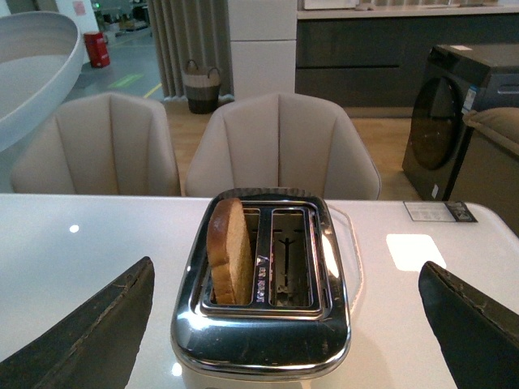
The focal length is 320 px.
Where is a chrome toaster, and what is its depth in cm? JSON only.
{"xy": [263, 341], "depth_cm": 25.2}
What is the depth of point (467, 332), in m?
0.080
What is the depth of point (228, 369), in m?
0.238
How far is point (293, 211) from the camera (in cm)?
40.0
